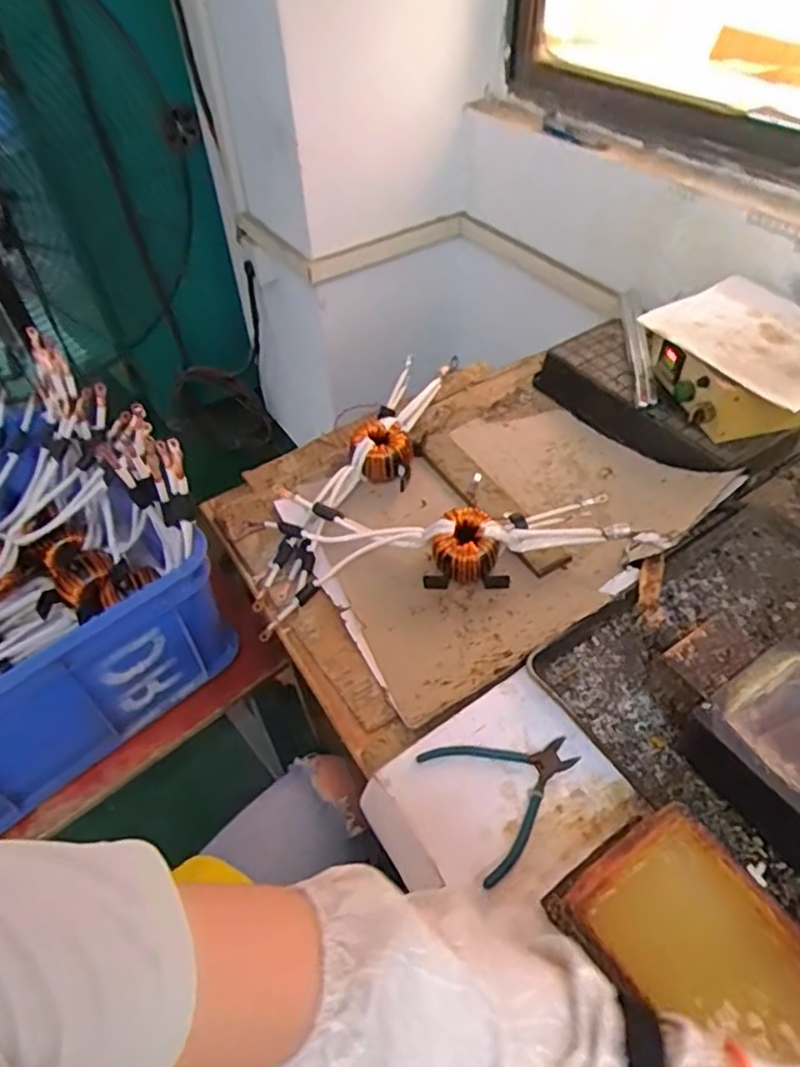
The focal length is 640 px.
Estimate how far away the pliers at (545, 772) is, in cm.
59.7
